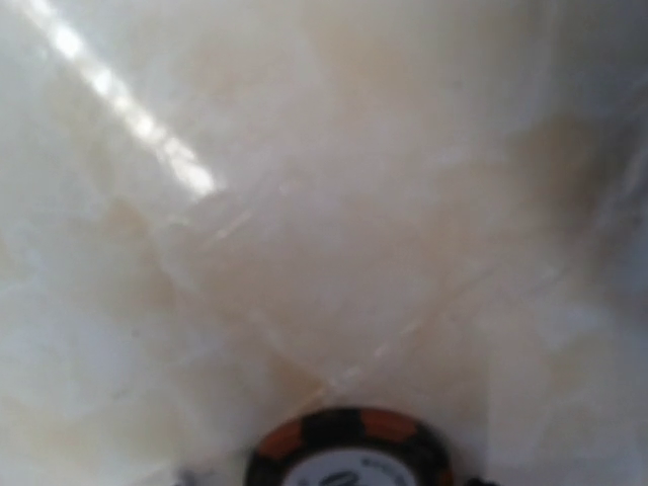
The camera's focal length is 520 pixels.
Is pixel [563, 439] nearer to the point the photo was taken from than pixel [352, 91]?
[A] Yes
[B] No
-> B
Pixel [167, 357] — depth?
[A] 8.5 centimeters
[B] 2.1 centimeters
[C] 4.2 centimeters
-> A
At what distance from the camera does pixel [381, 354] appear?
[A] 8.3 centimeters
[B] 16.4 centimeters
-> A
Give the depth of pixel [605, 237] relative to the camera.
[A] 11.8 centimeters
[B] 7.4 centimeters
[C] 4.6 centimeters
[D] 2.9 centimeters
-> B
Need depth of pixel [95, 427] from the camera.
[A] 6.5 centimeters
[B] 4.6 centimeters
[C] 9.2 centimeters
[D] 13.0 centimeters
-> C
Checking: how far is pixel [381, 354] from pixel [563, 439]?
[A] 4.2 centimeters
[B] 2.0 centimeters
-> A
